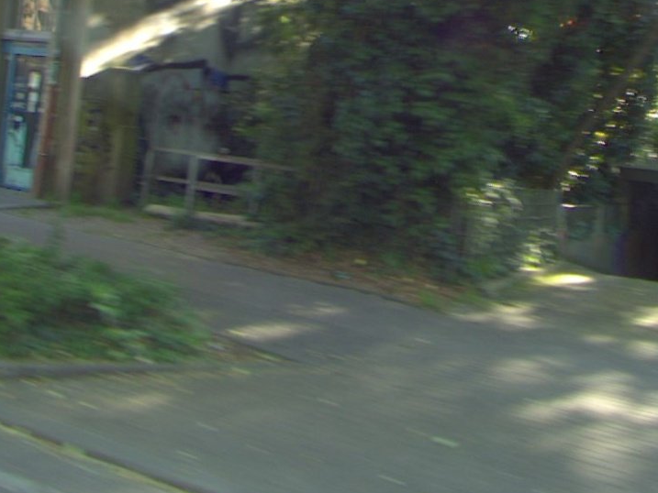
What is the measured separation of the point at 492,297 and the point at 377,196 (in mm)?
1754

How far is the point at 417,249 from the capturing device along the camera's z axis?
1113cm

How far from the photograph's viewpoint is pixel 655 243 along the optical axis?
30838 millimetres

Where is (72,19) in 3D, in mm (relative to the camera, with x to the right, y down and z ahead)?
(-3906, -3306, 13371)

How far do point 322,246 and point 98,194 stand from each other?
438 centimetres

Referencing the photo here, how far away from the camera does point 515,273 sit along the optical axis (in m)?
12.6

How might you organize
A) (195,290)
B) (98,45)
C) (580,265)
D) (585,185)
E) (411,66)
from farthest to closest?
(585,185) > (580,265) > (98,45) > (411,66) > (195,290)

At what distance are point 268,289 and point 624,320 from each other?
4.15 meters

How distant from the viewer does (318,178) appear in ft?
38.2

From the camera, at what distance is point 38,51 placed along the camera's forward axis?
14006mm

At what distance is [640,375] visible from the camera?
7.74 m

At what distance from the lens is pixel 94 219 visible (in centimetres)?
1285

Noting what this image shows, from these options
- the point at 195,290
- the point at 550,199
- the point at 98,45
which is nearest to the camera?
the point at 195,290

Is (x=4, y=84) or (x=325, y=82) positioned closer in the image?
(x=325, y=82)

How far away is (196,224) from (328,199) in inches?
94.6

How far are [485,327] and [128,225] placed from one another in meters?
5.84

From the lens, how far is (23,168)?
14.3 m

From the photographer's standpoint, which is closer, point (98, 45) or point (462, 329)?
point (462, 329)

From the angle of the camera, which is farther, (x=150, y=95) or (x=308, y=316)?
(x=150, y=95)

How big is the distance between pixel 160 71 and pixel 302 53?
9.82 ft

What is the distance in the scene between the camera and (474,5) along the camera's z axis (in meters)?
9.60

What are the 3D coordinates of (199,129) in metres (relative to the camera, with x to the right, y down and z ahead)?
(-2.37, -2.04, 16.29)

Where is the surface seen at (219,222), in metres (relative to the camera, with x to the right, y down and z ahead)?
(-1.56, -0.34, 12.82)
